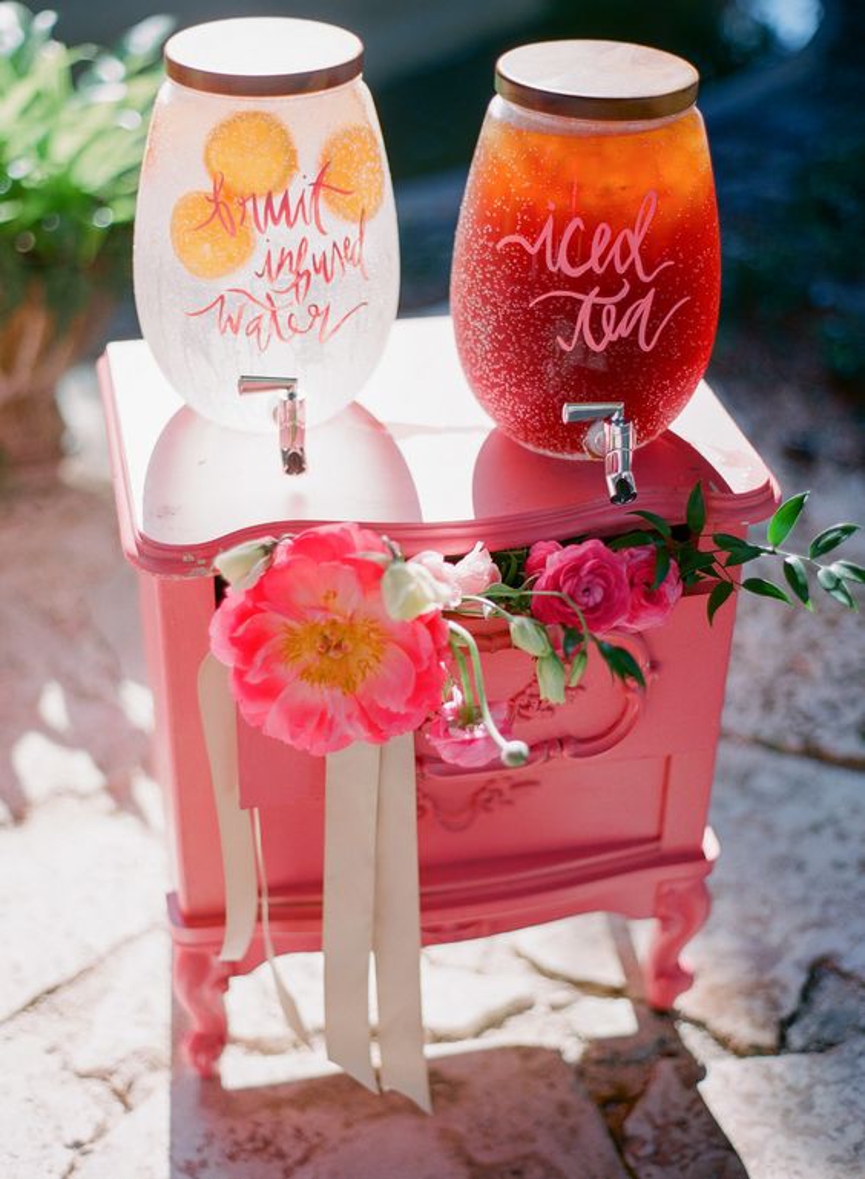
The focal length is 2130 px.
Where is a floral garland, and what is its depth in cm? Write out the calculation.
Position in the image: (413, 640)
Edges: (224, 663), (859, 566)
Apparent size = sqrt((859 - 224)^2 + (663 - 566)^2) = 642 px
True size: about 46.3 cm
Depth = focal length * true size / apparent size = 2130 * 46.3 / 642 = 153.6 cm
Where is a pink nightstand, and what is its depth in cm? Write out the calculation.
Position in the image: (470, 821)
Edges: (101, 379), (703, 894)
Apparent size = sqrt((703 - 101)^2 + (894 - 379)^2) = 792 px
True size: about 64.7 cm
Depth = focal length * true size / apparent size = 2130 * 64.7 / 792 = 174.0 cm
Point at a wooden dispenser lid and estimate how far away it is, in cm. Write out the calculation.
Position in the image: (597, 80)
Edges: (496, 74), (698, 85)
Apparent size = sqrt((698 - 496)^2 + (85 - 74)^2) = 202 px
True size: about 14.9 cm
Depth = focal length * true size / apparent size = 2130 * 14.9 / 202 = 157.1 cm
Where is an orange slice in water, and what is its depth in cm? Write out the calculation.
Position in the image: (353, 172)
Edges: (351, 126), (355, 220)
Apparent size = sqrt((355 - 351)^2 + (220 - 126)^2) = 94 px
True size: about 7.1 cm
Depth = focal length * true size / apparent size = 2130 * 7.1 / 94 = 160.9 cm
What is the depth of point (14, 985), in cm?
203.7
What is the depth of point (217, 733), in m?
1.667
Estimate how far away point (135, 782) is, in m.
2.298
